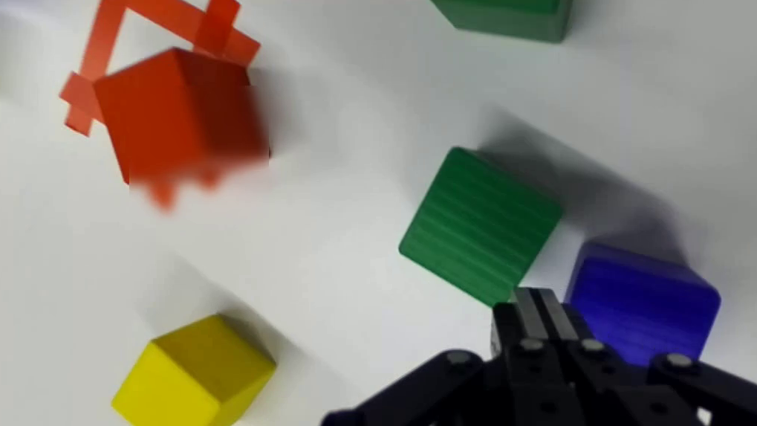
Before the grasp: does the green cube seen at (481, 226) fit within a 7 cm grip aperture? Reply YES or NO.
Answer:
YES
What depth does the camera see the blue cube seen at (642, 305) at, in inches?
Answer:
The z-distance from the camera to the blue cube seen at (642, 305) is 7.3 in.
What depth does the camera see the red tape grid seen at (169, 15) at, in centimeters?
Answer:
The red tape grid seen at (169, 15) lies at roughly 27.1 cm from the camera.
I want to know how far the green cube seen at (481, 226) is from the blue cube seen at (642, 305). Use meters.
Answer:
The Euclidean distance from the green cube seen at (481, 226) to the blue cube seen at (642, 305) measures 0.066 m.
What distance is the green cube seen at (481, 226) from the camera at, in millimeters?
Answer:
The green cube seen at (481, 226) has a depth from the camera of 196 mm.
